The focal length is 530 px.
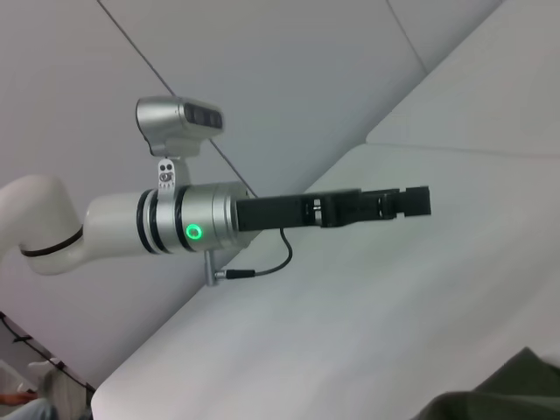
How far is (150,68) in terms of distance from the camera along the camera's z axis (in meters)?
0.780

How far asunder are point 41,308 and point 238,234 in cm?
48.1

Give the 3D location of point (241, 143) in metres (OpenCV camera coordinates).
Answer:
(-0.070, -0.112, 0.862)

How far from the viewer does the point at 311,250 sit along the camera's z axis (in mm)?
734

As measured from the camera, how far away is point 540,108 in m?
0.651

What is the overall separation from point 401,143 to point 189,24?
0.363 m

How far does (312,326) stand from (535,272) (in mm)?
241

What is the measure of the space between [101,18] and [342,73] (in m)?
0.390

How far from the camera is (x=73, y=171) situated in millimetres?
765

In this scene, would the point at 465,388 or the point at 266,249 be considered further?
the point at 266,249

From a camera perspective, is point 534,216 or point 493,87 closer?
point 534,216

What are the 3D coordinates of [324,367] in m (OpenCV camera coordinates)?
(0.039, 0.156, 0.536)

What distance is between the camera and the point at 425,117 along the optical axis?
2.719 feet

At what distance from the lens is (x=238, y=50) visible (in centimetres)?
82.5

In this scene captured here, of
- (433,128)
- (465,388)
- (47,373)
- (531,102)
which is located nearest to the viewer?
(465,388)

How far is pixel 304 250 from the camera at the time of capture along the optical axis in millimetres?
745

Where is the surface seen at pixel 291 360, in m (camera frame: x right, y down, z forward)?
(0.007, 0.161, 0.576)

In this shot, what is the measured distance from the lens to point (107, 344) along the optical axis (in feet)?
2.727

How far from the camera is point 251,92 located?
2.786 feet

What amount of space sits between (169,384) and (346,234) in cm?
30.3

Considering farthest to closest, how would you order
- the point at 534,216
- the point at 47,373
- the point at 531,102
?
1. the point at 47,373
2. the point at 531,102
3. the point at 534,216

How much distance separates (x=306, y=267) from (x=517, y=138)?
303mm
